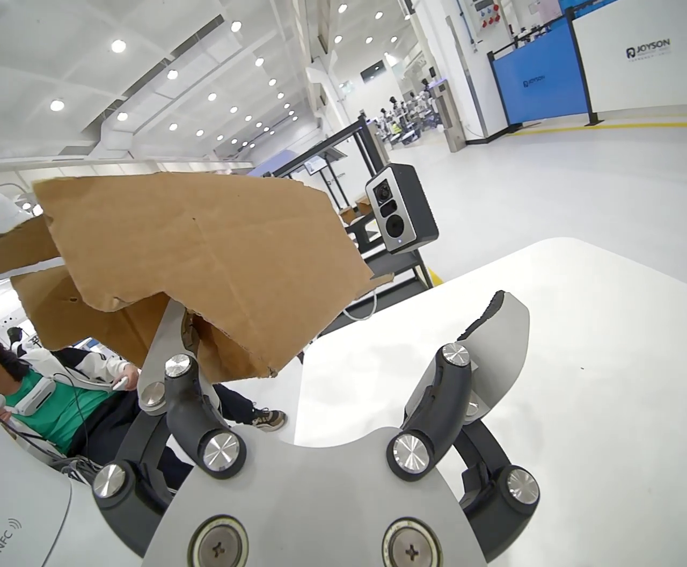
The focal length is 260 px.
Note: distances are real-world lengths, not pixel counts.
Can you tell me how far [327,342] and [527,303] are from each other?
40.1 centimetres

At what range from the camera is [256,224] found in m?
0.108

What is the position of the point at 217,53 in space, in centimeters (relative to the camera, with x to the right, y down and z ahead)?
(-173.3, -359.7, 390.1)

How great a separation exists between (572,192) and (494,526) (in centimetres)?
258.0

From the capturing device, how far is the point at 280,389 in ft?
5.517

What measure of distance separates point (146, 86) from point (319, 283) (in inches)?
218.19

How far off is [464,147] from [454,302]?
15.563 ft

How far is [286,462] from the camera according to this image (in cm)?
6.0

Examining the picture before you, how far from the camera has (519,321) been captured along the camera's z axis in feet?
0.263

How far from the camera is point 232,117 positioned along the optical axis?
17.377ft

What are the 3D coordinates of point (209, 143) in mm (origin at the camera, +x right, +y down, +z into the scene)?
(-2533, -2929, 5457)

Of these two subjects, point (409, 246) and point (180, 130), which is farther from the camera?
point (180, 130)

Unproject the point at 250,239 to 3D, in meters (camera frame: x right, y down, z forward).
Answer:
(-0.031, -0.016, 0.102)

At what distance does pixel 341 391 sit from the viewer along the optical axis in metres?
0.461

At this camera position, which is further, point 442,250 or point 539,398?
point 442,250

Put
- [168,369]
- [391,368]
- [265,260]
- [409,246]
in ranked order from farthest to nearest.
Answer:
[391,368]
[409,246]
[265,260]
[168,369]

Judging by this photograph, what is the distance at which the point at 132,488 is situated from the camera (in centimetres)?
6.0

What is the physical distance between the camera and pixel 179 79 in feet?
13.121

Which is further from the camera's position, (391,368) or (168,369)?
(391,368)

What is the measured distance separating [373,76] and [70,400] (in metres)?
6.290

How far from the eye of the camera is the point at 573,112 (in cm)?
266.5

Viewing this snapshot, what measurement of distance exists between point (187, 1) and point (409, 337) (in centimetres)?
474.4

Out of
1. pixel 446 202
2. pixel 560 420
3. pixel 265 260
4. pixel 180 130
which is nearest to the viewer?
pixel 265 260
